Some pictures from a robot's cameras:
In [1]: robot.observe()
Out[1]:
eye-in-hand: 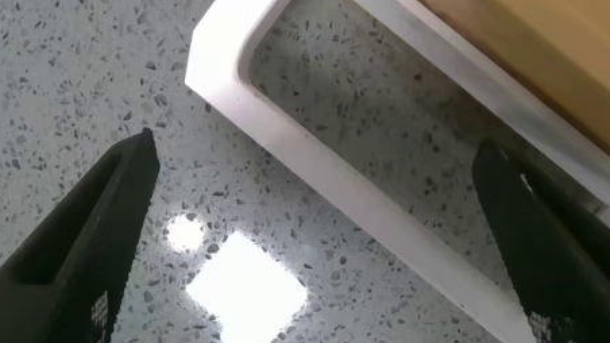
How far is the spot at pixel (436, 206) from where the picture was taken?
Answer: 6.7 inches
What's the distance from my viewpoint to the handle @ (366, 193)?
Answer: 5.1 inches
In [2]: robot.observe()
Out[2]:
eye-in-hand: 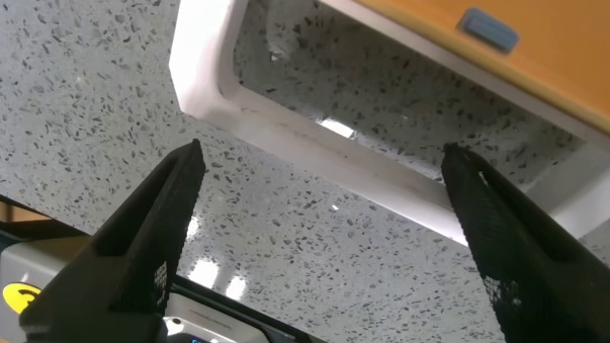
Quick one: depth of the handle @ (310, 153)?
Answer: 4.4 inches
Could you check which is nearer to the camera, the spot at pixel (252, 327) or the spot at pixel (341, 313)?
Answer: The spot at pixel (341, 313)
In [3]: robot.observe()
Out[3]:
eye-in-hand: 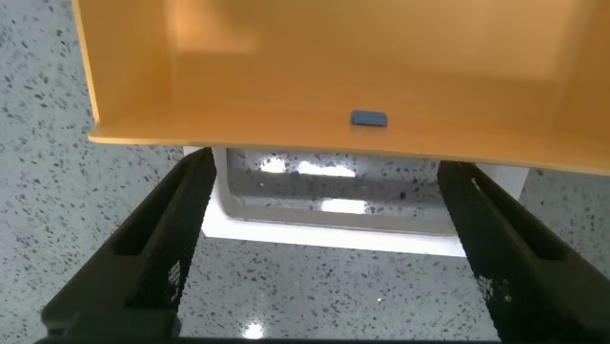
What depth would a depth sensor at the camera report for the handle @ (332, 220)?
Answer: 6.4 inches
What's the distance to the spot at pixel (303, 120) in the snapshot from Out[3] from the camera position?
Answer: 5.5 inches
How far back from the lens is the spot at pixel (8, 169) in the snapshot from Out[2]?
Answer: 7.2 inches
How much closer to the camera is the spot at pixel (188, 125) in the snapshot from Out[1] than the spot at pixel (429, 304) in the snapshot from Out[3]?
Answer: 1.1 inches
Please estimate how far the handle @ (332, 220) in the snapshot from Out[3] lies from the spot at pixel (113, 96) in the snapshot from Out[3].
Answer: 4.4 inches
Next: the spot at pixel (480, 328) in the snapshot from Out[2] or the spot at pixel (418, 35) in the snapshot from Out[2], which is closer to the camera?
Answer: The spot at pixel (418, 35) in the snapshot from Out[2]
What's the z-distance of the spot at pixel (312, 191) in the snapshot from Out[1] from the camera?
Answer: 6.8 inches
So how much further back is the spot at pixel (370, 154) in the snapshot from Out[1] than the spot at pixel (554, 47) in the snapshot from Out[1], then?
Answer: 3.2 inches
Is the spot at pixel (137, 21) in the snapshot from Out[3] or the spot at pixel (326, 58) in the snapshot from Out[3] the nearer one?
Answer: The spot at pixel (137, 21) in the snapshot from Out[3]
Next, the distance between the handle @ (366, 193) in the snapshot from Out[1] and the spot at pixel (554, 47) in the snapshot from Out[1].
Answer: 2.4 inches
